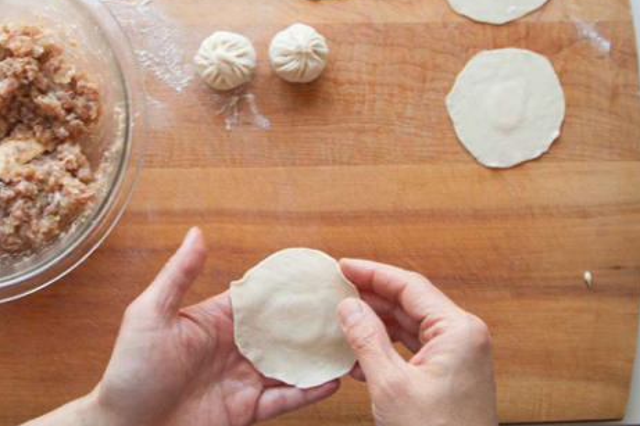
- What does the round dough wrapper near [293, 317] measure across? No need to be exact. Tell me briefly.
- The round dough wrapper near [293, 317] has a width of 9 cm.
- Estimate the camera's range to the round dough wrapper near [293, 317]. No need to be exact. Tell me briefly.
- The camera is separated from the round dough wrapper near [293, 317] by 60 cm.
